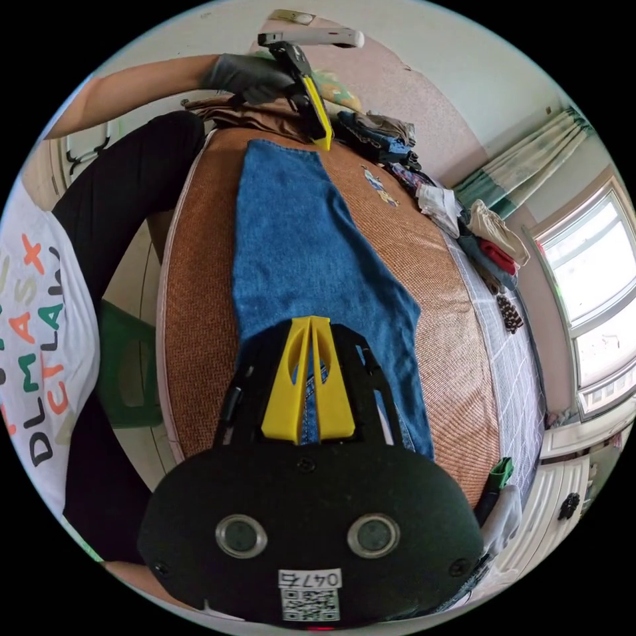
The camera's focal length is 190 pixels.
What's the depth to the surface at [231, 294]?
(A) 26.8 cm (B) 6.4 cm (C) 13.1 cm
A
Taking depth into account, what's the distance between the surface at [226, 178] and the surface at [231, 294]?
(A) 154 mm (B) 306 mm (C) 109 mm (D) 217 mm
B
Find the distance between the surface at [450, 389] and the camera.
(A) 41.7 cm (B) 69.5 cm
A
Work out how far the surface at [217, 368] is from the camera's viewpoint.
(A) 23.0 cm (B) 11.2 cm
A
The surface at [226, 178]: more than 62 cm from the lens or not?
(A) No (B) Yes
A
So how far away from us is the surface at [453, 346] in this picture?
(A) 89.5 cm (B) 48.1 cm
B
